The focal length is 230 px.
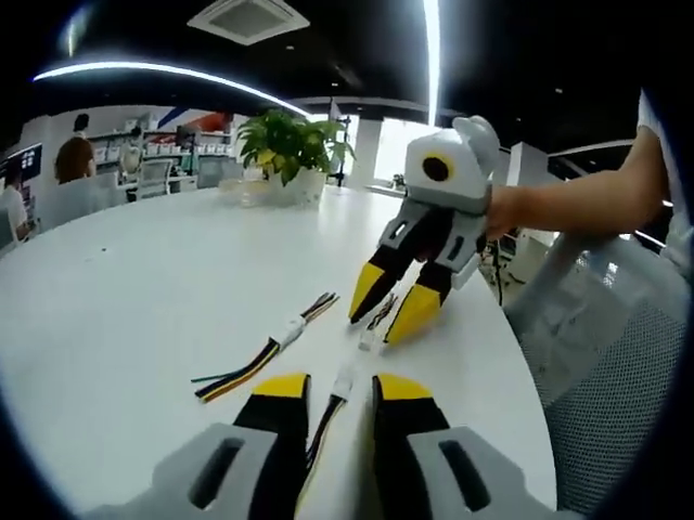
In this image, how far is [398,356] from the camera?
162 millimetres

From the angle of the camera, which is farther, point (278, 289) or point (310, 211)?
point (310, 211)

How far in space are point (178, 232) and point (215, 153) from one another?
5888 mm

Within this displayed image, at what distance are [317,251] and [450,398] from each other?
27.0cm

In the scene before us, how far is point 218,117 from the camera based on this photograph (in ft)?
14.13

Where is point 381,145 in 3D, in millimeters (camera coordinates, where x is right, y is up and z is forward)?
(861, 2941, 4851)

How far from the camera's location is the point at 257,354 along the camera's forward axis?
5.59 inches

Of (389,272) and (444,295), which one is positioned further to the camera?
(389,272)

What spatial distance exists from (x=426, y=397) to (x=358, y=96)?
5.55 metres

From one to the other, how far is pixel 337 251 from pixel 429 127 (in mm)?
5475

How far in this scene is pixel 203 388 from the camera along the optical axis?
10.3 cm

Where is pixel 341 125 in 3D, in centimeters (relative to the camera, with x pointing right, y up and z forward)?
(-1.2, 46.4, 63.5)

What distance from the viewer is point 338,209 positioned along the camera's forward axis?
0.73 metres

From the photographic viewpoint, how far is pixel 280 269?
0.886ft

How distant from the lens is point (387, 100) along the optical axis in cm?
393.9

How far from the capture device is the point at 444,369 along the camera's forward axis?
5.98 inches

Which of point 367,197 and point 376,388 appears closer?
point 376,388
